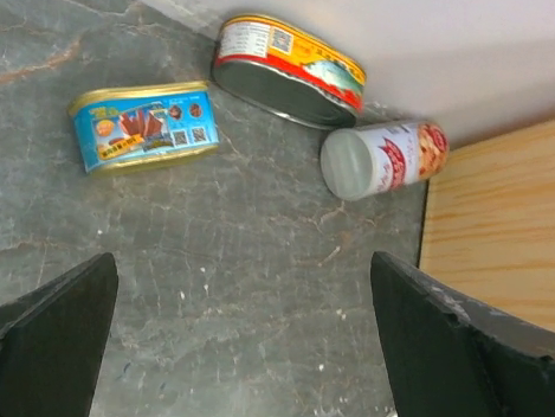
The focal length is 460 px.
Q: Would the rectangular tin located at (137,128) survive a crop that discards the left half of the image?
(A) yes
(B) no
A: (B) no
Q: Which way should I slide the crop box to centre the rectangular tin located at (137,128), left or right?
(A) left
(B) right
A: (A) left
